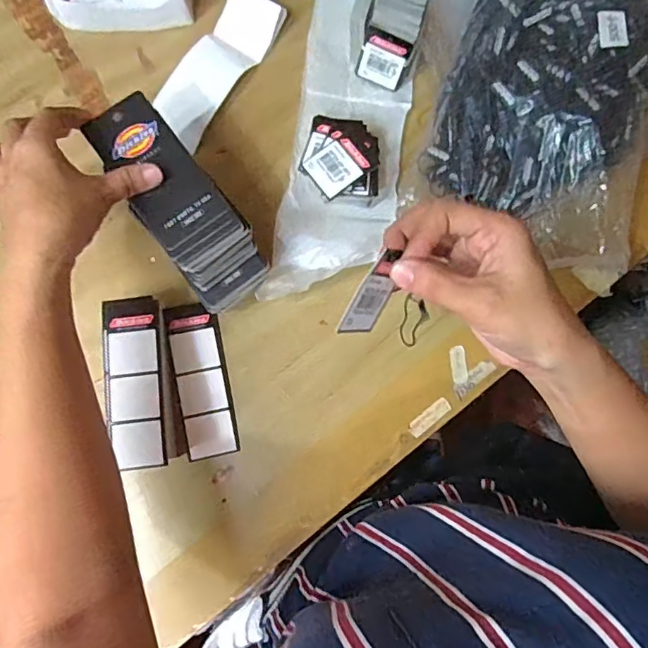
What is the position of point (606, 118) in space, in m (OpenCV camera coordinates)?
(0.216, -0.156, 0.414)

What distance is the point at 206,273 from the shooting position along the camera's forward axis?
15.23 inches

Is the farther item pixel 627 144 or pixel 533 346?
pixel 627 144

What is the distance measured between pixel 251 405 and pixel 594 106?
0.348 metres

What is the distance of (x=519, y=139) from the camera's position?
0.428 m

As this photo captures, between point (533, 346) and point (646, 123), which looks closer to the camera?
point (533, 346)

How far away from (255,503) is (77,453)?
6.23 inches

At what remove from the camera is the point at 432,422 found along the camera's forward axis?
42.3 centimetres

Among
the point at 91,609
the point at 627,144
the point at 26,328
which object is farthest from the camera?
the point at 627,144

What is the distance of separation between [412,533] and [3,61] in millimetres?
520

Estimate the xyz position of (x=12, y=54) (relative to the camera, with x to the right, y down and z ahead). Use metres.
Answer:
(-0.273, -0.236, 0.503)

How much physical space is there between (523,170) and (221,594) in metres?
0.396

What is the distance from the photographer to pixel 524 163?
430 millimetres

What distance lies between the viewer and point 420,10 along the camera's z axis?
17.35 inches

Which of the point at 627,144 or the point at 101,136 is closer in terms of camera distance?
the point at 101,136

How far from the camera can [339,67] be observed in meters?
0.486

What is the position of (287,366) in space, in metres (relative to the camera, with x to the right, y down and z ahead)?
(-0.028, 0.034, 0.432)

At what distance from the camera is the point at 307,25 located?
49.0 cm

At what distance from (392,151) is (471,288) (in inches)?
9.28

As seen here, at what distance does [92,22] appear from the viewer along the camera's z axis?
1.577ft

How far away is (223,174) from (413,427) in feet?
0.852

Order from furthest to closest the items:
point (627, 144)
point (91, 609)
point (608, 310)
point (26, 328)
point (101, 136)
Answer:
point (608, 310)
point (627, 144)
point (101, 136)
point (26, 328)
point (91, 609)

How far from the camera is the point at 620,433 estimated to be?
295 millimetres
